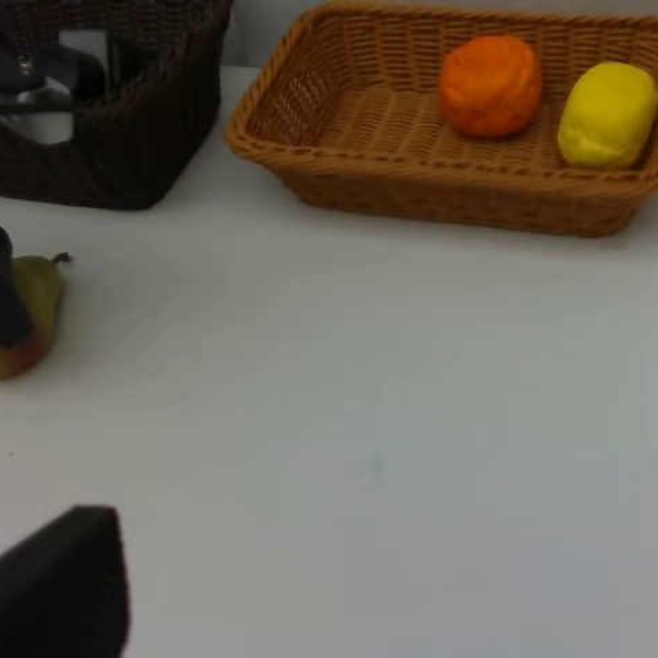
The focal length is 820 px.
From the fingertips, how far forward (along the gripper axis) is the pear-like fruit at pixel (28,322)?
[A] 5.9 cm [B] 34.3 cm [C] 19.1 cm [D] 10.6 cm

[B]

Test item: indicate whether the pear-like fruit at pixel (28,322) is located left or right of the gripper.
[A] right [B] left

[B]

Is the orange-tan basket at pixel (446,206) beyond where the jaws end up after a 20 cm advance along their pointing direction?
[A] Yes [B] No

[A]

